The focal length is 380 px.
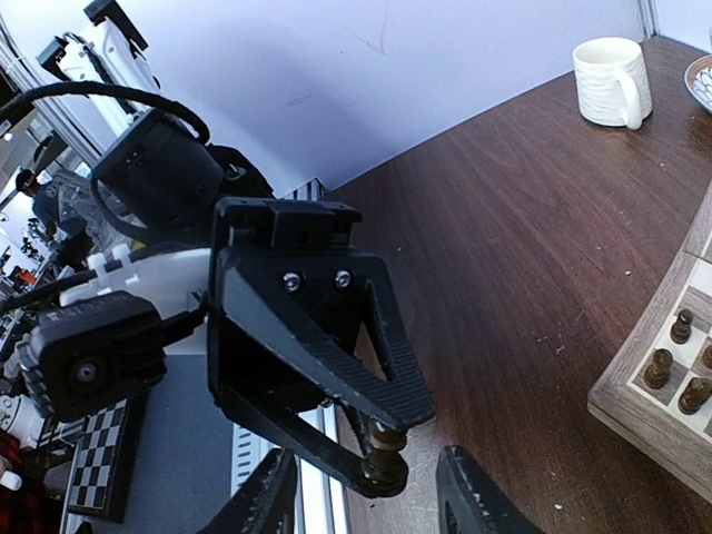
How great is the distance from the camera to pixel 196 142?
187 mm

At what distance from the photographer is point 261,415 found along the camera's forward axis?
12.8 cm

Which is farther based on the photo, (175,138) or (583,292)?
(583,292)

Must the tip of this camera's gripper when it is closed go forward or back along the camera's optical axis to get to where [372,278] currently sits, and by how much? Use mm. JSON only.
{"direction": "forward", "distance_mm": 54}

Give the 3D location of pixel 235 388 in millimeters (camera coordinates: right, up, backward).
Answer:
(-50, -49, -138)

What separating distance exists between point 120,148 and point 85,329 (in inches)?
3.98

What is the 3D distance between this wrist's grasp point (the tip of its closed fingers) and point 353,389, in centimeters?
2.2

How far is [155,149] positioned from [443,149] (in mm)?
432

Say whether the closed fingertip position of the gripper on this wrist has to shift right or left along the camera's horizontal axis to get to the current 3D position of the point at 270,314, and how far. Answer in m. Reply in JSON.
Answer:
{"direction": "left", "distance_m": 0.030}

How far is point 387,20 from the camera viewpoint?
486 mm

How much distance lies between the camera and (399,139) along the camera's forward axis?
0.62 metres

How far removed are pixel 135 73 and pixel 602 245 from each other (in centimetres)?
43.8

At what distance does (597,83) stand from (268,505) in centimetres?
48.0

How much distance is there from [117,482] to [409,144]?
0.69m

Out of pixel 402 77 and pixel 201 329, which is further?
pixel 402 77

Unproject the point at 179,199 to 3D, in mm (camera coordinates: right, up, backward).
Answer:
(-96, 34, -181)

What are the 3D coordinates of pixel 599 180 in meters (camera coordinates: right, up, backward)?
(0.252, 0.089, -0.339)

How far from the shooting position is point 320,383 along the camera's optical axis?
0.11 metres

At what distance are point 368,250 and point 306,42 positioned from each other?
0.33 meters

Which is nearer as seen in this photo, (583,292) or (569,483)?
(569,483)

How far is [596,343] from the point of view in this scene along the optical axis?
24.7 centimetres

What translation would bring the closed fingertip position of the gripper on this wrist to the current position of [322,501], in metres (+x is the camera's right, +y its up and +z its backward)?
(-0.035, -0.143, -0.180)

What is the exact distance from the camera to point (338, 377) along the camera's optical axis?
0.10 metres

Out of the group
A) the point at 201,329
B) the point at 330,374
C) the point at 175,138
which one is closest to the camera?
the point at 330,374

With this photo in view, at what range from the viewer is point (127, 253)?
0.13 m

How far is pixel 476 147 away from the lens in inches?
19.03

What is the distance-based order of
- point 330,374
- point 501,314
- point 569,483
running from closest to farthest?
point 330,374 < point 569,483 < point 501,314
